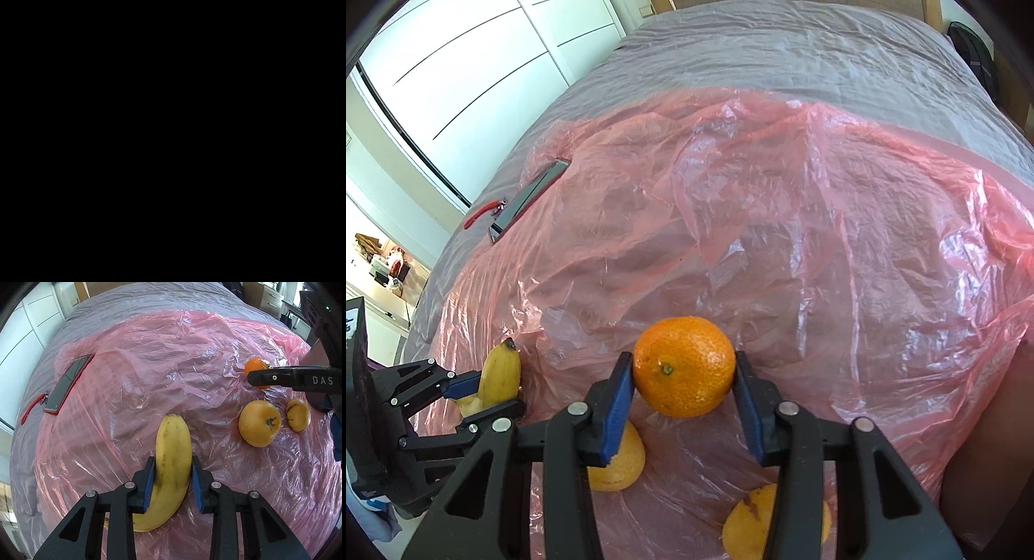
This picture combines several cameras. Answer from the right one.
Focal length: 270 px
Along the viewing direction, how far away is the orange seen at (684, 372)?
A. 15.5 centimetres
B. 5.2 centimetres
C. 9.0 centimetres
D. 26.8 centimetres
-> C. 9.0 centimetres
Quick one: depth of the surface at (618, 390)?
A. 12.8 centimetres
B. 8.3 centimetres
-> B. 8.3 centimetres
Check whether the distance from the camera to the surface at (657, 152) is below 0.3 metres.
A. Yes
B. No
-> A. Yes
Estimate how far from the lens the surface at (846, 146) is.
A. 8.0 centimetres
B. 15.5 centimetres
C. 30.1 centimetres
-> B. 15.5 centimetres
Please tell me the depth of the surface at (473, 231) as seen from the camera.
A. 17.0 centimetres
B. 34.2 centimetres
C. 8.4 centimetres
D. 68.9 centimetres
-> B. 34.2 centimetres
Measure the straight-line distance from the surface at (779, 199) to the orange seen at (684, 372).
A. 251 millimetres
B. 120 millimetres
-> B. 120 millimetres
